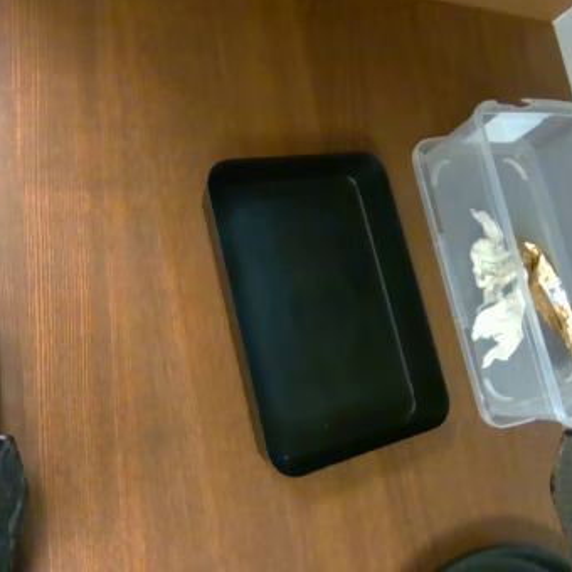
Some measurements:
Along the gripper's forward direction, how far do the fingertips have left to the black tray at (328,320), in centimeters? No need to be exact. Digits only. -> 38
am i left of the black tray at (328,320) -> Yes.
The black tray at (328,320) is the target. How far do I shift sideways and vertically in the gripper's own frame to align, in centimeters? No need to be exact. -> right: 3; down: 20
